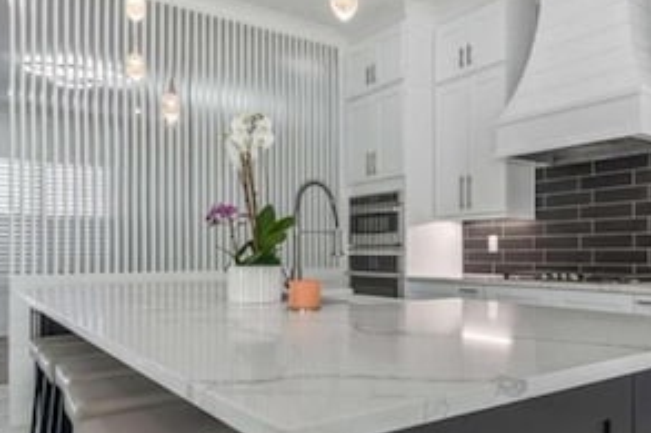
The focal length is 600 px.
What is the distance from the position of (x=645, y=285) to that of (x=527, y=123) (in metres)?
1.21

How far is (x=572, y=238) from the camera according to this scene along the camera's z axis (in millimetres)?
3887

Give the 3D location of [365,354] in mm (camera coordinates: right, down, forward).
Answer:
(78, 255, 1089)

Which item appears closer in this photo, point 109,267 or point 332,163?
point 109,267

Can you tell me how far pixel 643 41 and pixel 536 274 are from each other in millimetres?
1702

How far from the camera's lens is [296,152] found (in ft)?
16.8

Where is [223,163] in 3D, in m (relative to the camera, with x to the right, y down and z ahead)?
(-0.72, -0.37, 4.68)

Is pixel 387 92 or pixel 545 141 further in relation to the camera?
pixel 387 92

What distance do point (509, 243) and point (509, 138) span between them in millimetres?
1021

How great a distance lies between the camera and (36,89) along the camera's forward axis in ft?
13.5

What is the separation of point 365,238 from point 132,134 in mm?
1949

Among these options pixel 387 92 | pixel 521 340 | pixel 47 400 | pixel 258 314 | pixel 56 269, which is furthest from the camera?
pixel 387 92

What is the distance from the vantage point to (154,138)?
14.6 ft

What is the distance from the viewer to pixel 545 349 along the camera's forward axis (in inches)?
41.6

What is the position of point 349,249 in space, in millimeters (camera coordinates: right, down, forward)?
(248, 314, 5370)

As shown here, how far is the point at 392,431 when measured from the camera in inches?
28.7

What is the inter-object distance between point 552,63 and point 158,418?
3032 mm

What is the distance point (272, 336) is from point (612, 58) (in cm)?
272

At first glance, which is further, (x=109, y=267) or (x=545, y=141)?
(x=109, y=267)

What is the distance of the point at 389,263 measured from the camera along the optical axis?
486 centimetres

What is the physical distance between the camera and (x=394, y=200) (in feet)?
16.1

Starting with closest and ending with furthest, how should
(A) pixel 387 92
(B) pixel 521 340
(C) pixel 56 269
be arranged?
(B) pixel 521 340, (C) pixel 56 269, (A) pixel 387 92

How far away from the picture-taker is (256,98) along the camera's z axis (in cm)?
491
